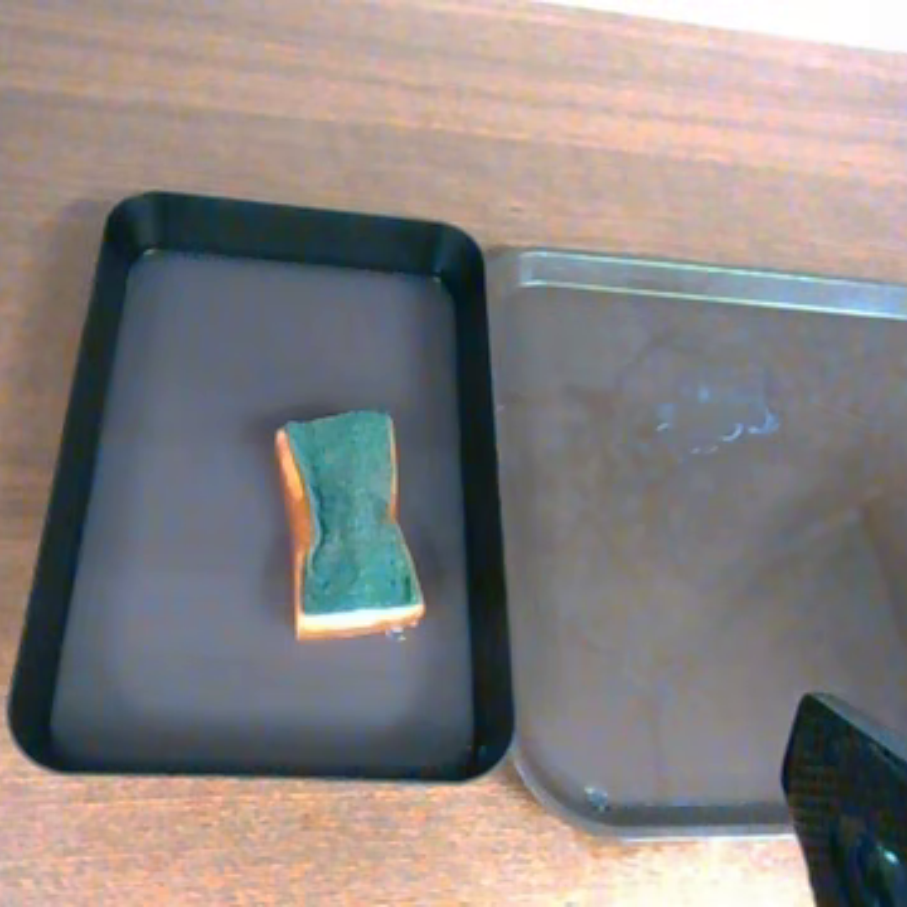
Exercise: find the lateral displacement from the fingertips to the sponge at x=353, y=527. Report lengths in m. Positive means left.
0.015
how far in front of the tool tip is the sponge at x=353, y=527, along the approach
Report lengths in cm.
22.9
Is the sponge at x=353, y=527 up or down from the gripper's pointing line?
down
